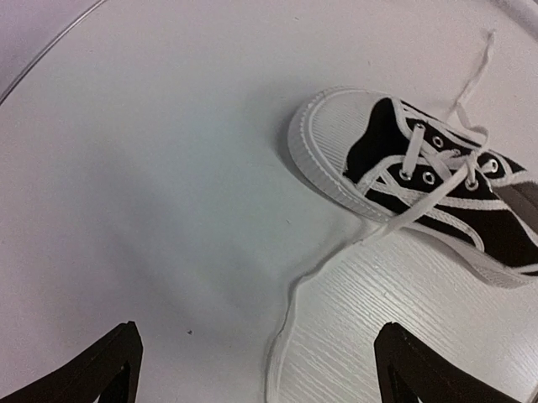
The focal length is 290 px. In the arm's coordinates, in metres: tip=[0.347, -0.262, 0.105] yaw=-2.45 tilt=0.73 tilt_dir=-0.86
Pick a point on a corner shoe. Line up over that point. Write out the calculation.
Corner shoe: pixel (383, 159)
Where the gripper would land: (265, 310)
Gap right in the image ≈ 0.076 m
Gap up in the image ≈ 0.094 m
Image right, in the arm's axes = (cos(yaw), sin(yaw)) = (cos(-2.45), sin(-2.45)) = (-0.770, -0.638)
Image up, in the arm's axes = (-sin(yaw), cos(yaw)) = (0.638, -0.770)
Move = gap right · image right + gap up · image up = 0.076 · (-0.770, -0.638) + 0.094 · (0.638, -0.770) = (0.001, -0.121) m
Target = tip + move = (0.347, -0.262) + (0.001, -0.121) = (0.348, -0.383) m
Length of the move = √(0.001² + (-0.121)²) = 0.121 m
Already lined up (within 0.02 m)? 0.121 ≥ 0.02, so no
